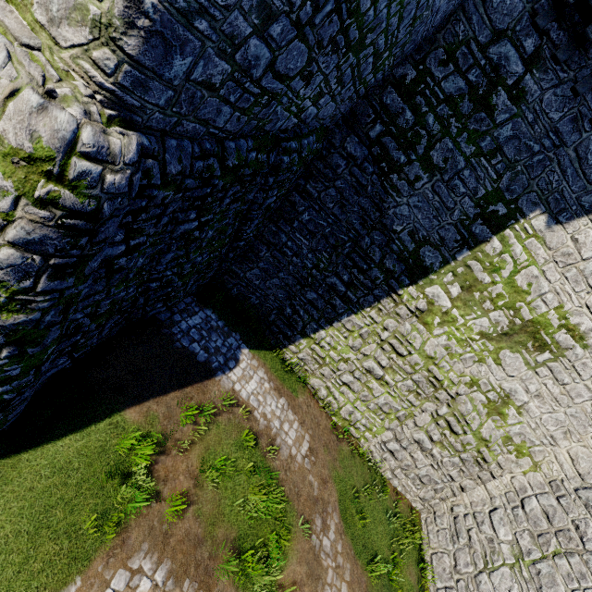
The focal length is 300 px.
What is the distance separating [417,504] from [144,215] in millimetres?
15654

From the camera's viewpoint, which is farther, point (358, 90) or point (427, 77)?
point (427, 77)

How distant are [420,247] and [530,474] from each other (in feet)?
33.6

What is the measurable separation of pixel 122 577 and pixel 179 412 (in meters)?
2.92

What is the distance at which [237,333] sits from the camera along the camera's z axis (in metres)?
10.5

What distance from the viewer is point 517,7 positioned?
7.74 metres

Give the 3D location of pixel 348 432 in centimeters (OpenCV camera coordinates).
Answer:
(211, 552, 1197)

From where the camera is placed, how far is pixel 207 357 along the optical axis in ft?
28.9

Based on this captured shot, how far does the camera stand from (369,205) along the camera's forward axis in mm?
10195

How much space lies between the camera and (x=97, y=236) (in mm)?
3410

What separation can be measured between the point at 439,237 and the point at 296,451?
8.56 meters

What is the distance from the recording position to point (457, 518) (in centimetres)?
1241

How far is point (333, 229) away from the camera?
10.5 meters

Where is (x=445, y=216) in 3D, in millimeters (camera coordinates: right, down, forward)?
(4964, -2628, 9836)

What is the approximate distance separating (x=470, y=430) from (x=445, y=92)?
12102 mm

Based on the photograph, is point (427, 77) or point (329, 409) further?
point (329, 409)

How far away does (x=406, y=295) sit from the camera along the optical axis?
35.6 ft

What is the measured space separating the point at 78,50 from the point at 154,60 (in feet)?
2.21

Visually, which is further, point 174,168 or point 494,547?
point 494,547

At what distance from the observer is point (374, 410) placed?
40.0 ft

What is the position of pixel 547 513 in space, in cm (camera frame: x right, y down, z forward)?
(900, 781, 1061)

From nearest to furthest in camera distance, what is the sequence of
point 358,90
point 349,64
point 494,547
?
point 349,64, point 358,90, point 494,547

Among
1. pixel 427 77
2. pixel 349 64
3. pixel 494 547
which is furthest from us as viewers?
pixel 494 547
